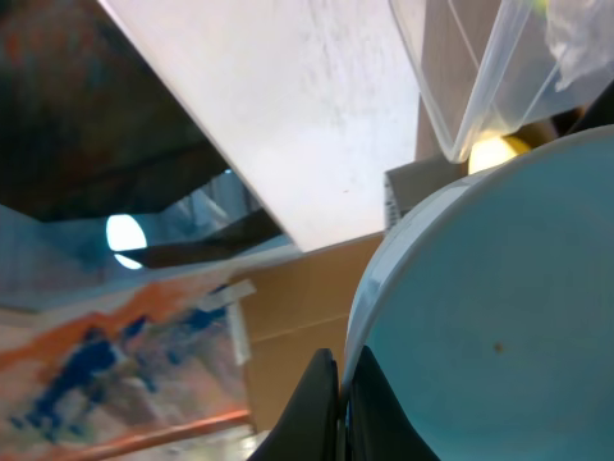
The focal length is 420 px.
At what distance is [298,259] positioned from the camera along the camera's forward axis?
135.8cm

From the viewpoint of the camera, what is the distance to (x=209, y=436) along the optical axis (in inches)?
49.93

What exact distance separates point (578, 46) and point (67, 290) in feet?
5.267

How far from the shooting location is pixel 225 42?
0.525m

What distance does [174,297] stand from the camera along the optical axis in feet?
4.763

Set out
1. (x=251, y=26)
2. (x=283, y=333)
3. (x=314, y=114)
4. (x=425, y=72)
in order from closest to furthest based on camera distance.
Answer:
(x=425, y=72) → (x=251, y=26) → (x=314, y=114) → (x=283, y=333)

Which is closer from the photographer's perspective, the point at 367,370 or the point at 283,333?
the point at 367,370

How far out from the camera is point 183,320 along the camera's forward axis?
1414 mm

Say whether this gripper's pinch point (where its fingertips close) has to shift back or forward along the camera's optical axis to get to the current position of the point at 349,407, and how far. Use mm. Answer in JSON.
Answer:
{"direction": "back", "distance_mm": 24}

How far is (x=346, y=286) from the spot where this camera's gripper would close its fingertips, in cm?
119.0

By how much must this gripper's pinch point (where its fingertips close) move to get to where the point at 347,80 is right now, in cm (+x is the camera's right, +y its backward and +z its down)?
(5.5, -52.7, -26.1)

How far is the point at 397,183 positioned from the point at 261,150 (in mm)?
281

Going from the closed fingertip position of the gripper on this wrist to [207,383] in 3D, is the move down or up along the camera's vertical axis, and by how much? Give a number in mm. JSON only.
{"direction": "down", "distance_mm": 444}

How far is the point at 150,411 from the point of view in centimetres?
134.8

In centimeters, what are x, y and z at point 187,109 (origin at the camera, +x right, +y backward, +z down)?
(-17.7, -63.2, -18.1)

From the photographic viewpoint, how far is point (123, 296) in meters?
1.505

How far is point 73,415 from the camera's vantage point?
55.68 inches

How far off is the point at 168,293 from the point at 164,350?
187 millimetres

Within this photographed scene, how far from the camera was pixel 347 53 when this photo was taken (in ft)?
1.877

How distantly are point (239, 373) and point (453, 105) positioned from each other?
4.018 ft

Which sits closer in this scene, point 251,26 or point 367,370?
point 367,370

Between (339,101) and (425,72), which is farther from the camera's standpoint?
(339,101)

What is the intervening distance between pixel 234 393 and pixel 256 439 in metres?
0.148

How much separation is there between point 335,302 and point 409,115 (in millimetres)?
686

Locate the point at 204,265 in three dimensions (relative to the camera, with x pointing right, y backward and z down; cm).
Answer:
(-35.1, -145.8, 12.1)

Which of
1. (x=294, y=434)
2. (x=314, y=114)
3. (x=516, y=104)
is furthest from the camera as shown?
(x=314, y=114)

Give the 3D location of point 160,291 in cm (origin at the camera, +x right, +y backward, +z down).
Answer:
(-50.4, -147.3, 21.0)
